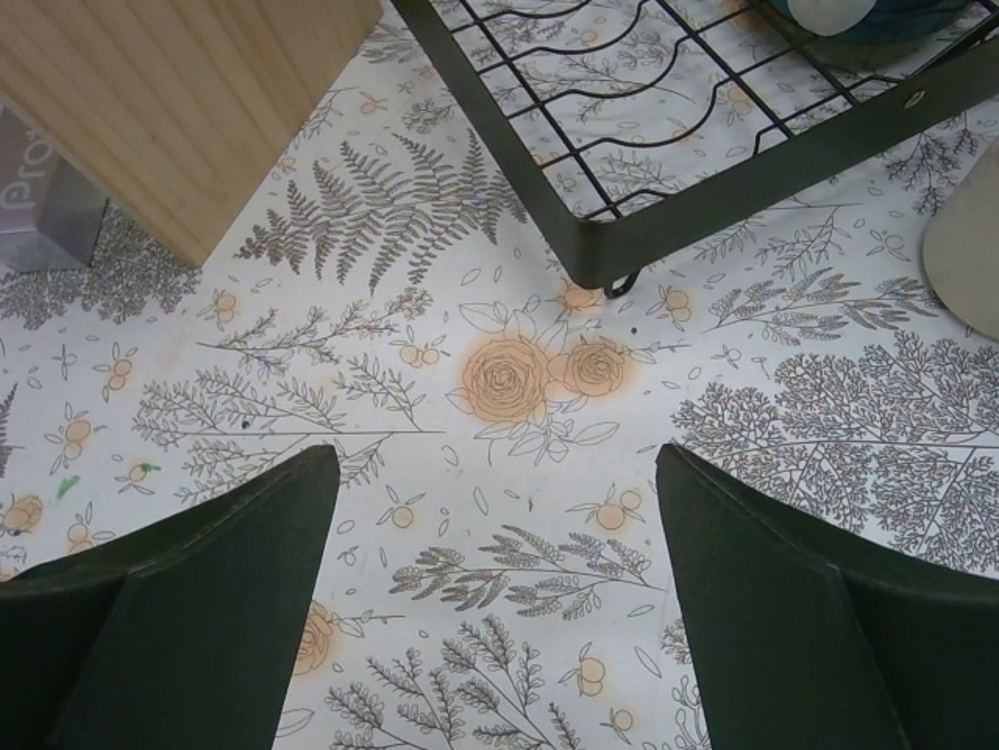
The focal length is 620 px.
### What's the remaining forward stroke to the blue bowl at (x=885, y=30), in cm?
23.2 centimetres

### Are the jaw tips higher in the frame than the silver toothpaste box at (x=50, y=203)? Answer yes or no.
No

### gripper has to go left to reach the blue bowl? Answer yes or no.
No

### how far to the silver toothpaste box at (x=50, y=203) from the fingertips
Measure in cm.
30.0 centimetres

